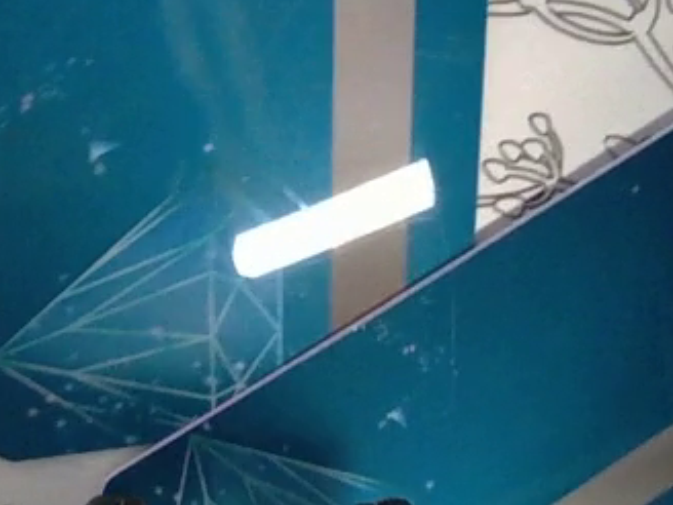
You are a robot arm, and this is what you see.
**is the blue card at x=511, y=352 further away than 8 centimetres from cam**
Yes.

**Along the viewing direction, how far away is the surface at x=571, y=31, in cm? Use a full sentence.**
The distance from the camera to the surface at x=571, y=31 is 10.0 centimetres.

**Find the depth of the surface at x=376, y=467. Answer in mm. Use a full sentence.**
In camera coordinates, the surface at x=376, y=467 has a depth of 105 millimetres.

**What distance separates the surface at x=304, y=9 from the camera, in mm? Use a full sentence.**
The surface at x=304, y=9 lies at roughly 89 millimetres from the camera.

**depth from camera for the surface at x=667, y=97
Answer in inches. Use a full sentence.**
Looking through the camera, the surface at x=667, y=97 is about 4.2 inches away.

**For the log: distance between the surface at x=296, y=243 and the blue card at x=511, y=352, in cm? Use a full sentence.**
distance from the surface at x=296, y=243 to the blue card at x=511, y=352 is roughly 3.0 centimetres

